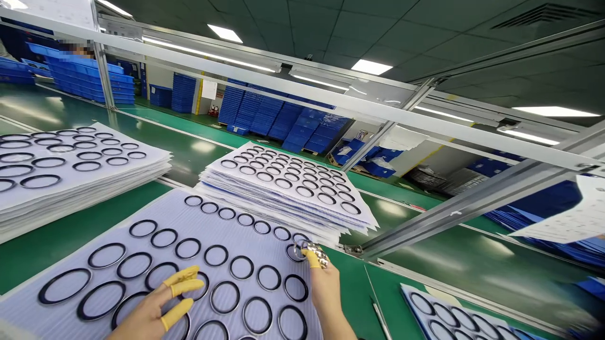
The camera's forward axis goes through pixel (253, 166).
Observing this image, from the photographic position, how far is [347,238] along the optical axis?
3.687 ft

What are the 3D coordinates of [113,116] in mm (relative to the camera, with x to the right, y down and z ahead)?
(-1303, -622, 1389)

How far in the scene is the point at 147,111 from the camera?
182.9 centimetres

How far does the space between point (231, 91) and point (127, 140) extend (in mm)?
3903

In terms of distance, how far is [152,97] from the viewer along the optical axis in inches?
193.97

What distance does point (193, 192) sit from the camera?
0.511m

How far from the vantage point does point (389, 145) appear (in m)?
0.874

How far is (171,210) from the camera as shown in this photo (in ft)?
1.415

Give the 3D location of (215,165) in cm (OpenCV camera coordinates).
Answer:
(-11.4, -0.6, 46.1)

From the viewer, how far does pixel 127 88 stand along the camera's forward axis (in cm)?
154.3

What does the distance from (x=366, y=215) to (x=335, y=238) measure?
0.155 m

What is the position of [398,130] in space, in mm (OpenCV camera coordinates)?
(784, -257, 802)

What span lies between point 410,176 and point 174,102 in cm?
934.2

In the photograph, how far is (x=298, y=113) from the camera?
12.365 feet

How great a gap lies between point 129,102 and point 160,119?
14.55 inches

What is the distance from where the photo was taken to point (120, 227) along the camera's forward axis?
13.88 inches
